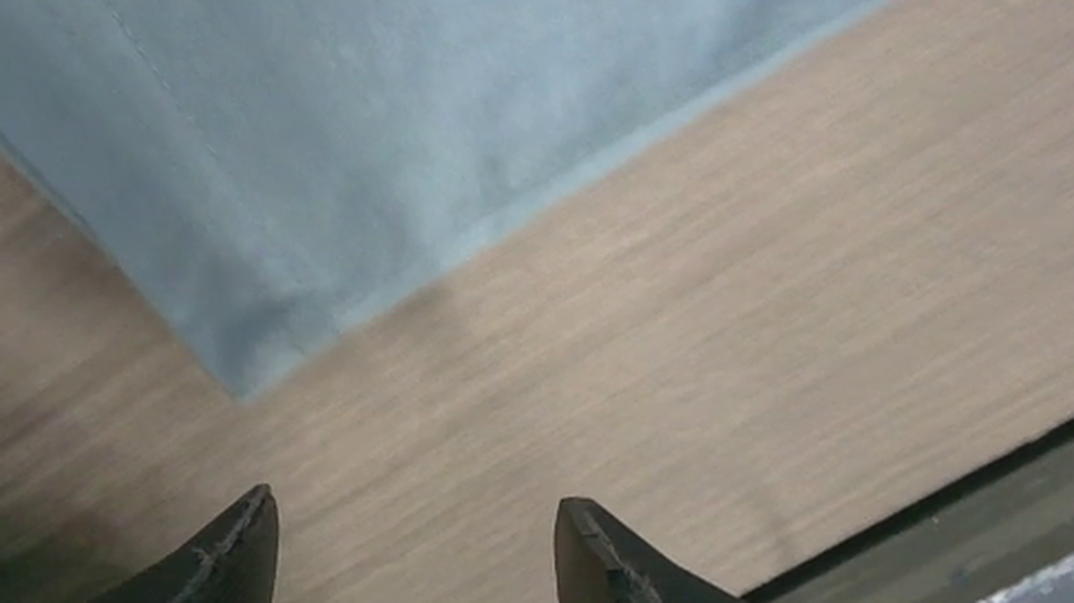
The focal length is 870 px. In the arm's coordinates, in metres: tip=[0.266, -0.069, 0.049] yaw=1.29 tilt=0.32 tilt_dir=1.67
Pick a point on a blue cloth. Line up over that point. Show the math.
Blue cloth: pixel (295, 82)
Spot straight below the gripper: (370, 367)
Error right in the picture ≈ -0.009 m
Error up in the picture ≈ 0.062 m
Picture right, in the arm's axes = (cos(yaw), sin(yaw)) = (cos(1.29), sin(1.29)) = (0.277, 0.961)
Picture up, in the arm's axes = (-sin(yaw), cos(yaw)) = (-0.961, 0.277)
Move = error right * picture right + error up * picture up = -0.009 * (0.277, 0.961) + 0.062 * (-0.961, 0.277) = (-0.062, 0.009) m
Goal = tip + move = (0.266, -0.069) + (-0.062, 0.009) = (0.204, -0.060) m
Length of the move = sqrt((-0.062)^2 + 0.009^2) = 0.063 m
Already lined up (within 0.02 m)? 0.063 >= 0.02, so no
